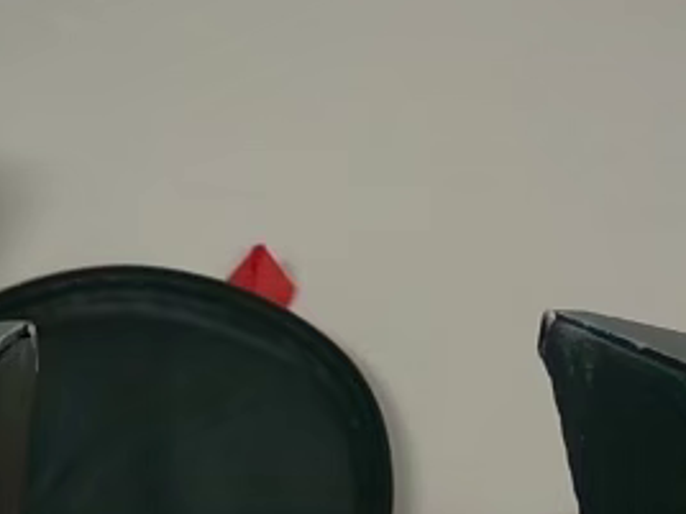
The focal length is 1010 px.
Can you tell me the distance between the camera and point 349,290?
1.051ft

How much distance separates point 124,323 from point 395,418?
0.09 metres

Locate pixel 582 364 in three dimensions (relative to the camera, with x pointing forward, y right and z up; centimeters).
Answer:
(9.7, 2.1, -1.0)

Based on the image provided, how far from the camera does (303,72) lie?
16.32 inches

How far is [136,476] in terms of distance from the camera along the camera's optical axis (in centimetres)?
26.9

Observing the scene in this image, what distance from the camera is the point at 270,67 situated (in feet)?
1.38

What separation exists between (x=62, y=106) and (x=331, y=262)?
0.14 metres

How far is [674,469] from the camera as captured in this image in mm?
80

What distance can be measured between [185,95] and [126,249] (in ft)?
0.31

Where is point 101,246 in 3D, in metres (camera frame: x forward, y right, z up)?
(0.335, -0.082, 0.003)

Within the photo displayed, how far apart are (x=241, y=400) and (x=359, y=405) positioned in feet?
0.11

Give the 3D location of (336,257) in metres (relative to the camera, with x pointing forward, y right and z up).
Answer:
(0.331, -0.003, 0.000)

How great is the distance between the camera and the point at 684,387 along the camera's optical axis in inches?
3.15

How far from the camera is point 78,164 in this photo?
37.1cm

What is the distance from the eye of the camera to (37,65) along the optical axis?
0.43 m

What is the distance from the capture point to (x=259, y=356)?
29.9 cm
